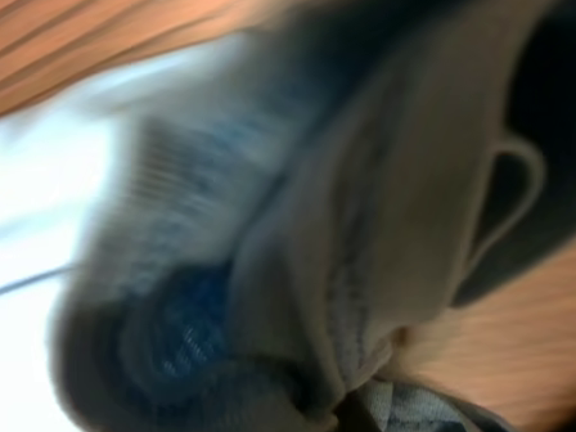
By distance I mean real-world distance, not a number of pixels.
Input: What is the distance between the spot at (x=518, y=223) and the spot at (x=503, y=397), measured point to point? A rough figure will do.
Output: 10 centimeters.
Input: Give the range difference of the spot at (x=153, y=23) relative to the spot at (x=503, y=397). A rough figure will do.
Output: -7 centimeters.
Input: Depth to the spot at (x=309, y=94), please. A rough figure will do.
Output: 15 centimeters.
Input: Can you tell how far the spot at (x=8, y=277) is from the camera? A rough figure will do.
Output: 20 centimeters.
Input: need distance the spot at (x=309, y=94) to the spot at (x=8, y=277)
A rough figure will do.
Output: 17 centimeters.
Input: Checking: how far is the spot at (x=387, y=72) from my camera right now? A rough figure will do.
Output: 14 centimeters.
